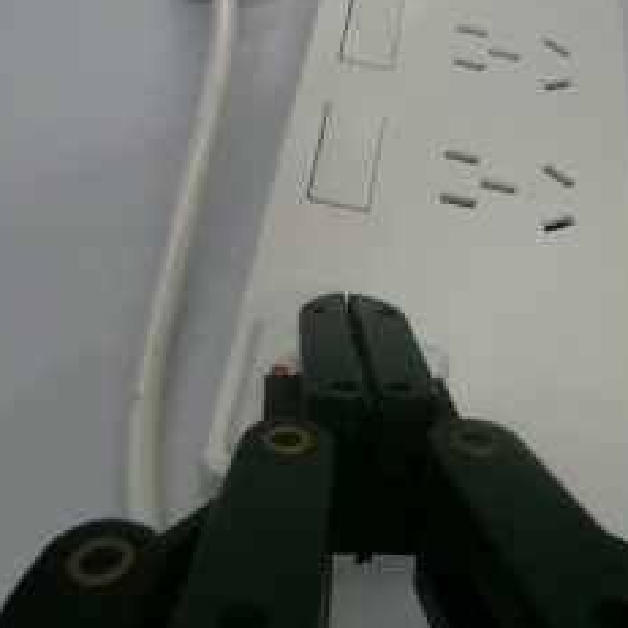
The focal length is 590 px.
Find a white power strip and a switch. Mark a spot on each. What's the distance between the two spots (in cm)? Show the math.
White power strip: at (452, 210), depth ≈ 13.0 cm
Switch: at (338, 183), depth ≈ 13.0 cm
Offset in the image plane ≈ 2.6 cm
Depth offset = 13.0 - 13.0 = 0.0 cm
Straight-line distance = √(offset in the image plane² + depth offset²) = √(2.6² + 0.0²) = 2.6 cm
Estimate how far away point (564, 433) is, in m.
0.109
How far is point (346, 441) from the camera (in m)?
0.076
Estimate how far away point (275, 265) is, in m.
0.121
